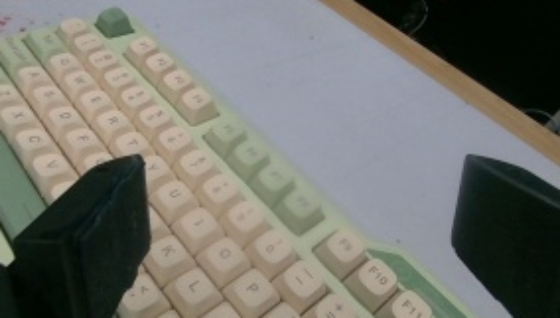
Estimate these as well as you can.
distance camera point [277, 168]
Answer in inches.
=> 8.4 inches.
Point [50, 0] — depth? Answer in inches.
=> 13.3 inches.
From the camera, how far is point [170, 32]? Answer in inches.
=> 13.9 inches.
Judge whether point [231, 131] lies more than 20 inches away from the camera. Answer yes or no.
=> No.
